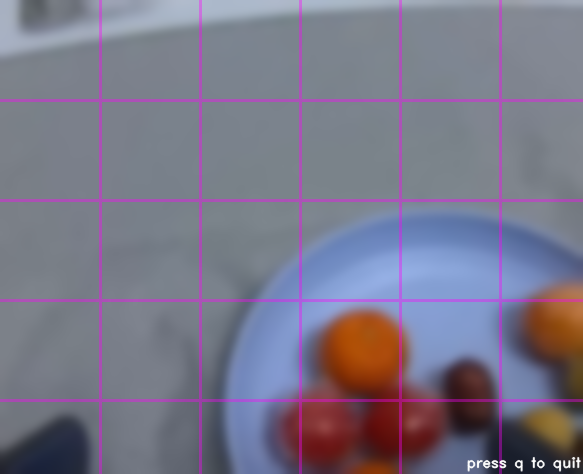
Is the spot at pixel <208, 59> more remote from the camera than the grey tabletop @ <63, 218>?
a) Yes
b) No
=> a
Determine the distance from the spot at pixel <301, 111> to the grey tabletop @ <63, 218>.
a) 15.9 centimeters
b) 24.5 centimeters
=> a
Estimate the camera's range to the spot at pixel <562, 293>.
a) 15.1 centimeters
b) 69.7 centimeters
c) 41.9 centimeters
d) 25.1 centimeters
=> d
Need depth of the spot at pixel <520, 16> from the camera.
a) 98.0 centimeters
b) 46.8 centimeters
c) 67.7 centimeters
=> b
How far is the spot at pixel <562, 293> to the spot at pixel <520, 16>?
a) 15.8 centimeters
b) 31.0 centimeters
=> b
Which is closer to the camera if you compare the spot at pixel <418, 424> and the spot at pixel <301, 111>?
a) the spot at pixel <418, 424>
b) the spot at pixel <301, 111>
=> a
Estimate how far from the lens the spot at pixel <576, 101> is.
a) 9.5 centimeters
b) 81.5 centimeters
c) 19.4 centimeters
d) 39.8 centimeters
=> d
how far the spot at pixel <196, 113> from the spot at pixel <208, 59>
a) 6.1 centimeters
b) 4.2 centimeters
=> a
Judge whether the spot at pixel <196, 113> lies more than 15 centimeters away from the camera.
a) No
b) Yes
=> b
